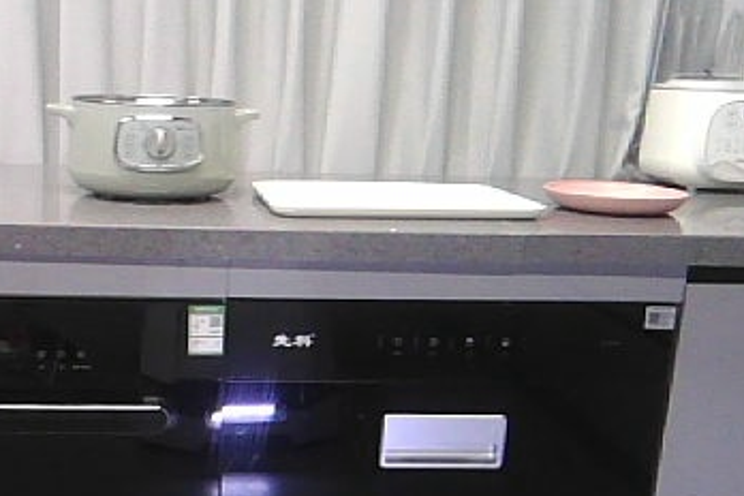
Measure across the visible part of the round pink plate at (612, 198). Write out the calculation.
Physical size ≈ 18.4 cm
Opposite edges: (548, 198), (687, 198)
Apparent size = 687 - 548 = 139 px
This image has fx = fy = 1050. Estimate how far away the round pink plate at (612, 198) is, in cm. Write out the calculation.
Distance = focal length * physical size / apparent size = 1050 * 18.4 / 139 = 139.0 cm
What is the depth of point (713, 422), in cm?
139.0
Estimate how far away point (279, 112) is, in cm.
185.6
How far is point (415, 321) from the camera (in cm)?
132.9
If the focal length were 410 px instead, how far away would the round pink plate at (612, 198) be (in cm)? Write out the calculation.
Distance = focal length * physical size / apparent size = 410 * 18.4 / 139 = 54.3 cm
